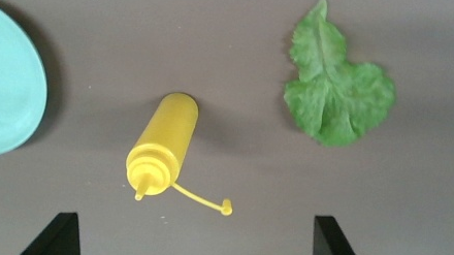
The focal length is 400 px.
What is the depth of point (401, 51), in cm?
44.5
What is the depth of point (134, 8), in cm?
44.5
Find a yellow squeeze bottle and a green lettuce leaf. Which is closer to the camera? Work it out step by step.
Yellow squeeze bottle: at (154, 162), depth ≈ 33.8 cm
Green lettuce leaf: at (339, 98), depth ≈ 45.3 cm
Comparison: 33.8 < 45.3
Answer: yellow squeeze bottle
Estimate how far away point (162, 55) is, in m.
0.461
